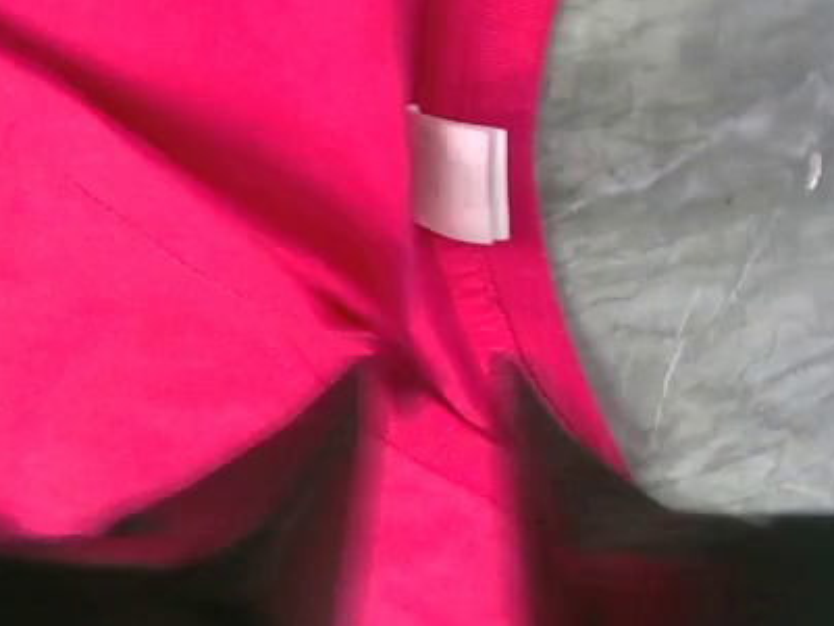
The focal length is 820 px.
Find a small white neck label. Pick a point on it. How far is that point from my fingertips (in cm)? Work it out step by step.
Where the fingertips would meet: at (433, 378), depth ≈ 14.9 cm
Small white neck label: at (458, 161), depth ≈ 17.5 cm
Forward = object depth - fingertip depth = 17.5 - 14.9 = 2.6 cm
Right of the fingertips ≈ 0.4 cm
Down from the fingertips ≈ -4.3 cm
Total distance = √(forward² + right² + down²) = √(2.6² + 0.4² + (-4.3)²) = 5.0 cm
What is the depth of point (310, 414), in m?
0.112
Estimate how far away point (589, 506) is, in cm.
8.1
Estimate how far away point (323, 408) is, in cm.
11.6
